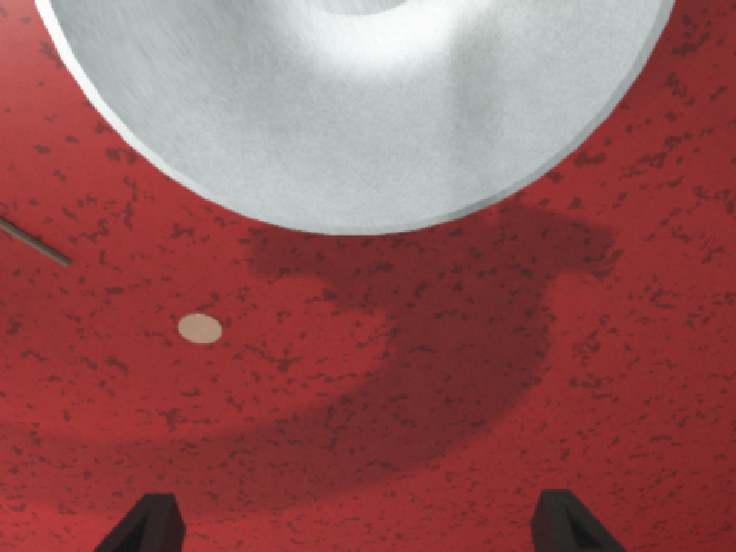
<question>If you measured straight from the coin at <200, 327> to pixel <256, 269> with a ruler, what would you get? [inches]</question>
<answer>~1.8 inches</answer>
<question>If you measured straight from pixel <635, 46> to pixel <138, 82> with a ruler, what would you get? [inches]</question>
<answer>~5.2 inches</answer>
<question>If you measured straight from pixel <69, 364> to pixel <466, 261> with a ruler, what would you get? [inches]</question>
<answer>~7.9 inches</answer>
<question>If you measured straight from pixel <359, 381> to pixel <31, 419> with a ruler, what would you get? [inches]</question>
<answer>~7.1 inches</answer>
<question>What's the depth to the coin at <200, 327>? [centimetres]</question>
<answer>~31.6 centimetres</answer>
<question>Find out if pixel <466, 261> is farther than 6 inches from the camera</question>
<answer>yes</answer>
